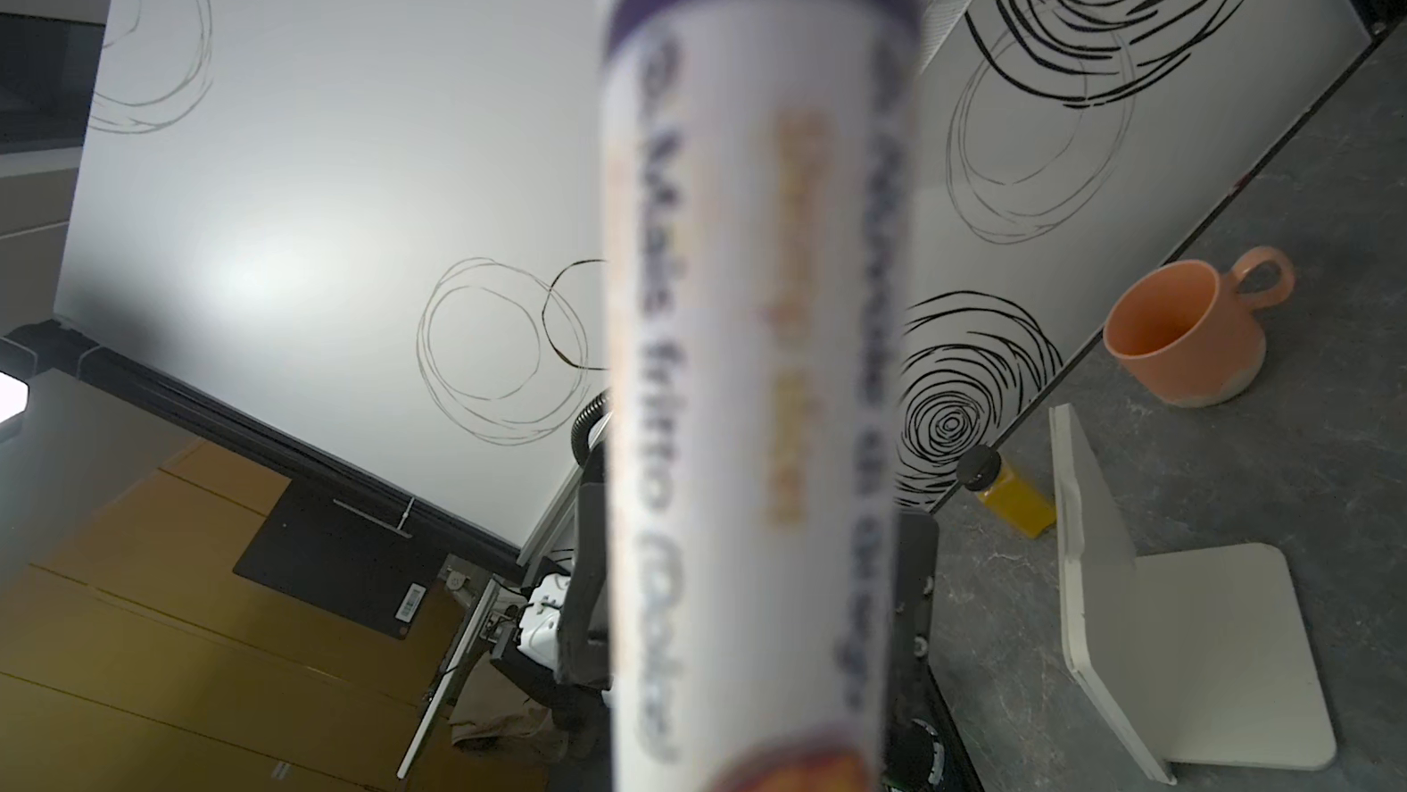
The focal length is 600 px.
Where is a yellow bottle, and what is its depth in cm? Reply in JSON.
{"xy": [1013, 500], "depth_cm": 58.2}
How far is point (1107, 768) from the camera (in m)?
0.46
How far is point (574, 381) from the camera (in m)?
0.71
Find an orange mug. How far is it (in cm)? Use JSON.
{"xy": [1204, 370], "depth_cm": 48.8}
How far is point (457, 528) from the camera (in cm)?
78.5
